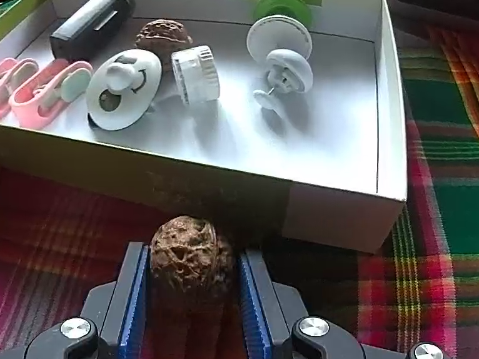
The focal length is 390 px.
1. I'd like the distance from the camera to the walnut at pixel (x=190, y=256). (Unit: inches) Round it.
roughly 4 in
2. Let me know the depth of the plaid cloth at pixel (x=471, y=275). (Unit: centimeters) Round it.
roughly 11 cm
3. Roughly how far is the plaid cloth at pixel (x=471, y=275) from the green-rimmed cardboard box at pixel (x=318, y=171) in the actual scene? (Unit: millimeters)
roughly 79 mm
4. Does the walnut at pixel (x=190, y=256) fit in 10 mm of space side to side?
no
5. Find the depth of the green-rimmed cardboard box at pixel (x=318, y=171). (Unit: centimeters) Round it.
roughly 16 cm
